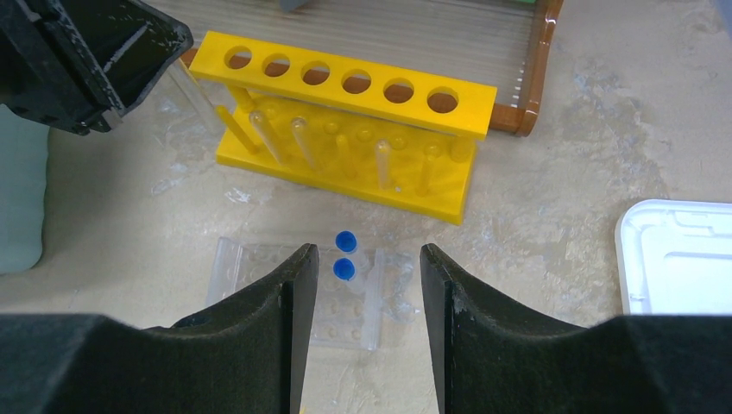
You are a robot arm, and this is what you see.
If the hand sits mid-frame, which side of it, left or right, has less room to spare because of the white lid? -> Right.
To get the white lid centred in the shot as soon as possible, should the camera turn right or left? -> Right.
